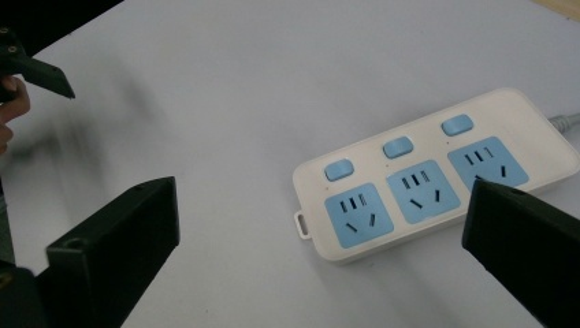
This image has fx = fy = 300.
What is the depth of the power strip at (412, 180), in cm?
19.3
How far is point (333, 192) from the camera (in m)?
0.196
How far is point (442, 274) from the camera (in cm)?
18.8
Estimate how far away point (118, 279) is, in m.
0.066
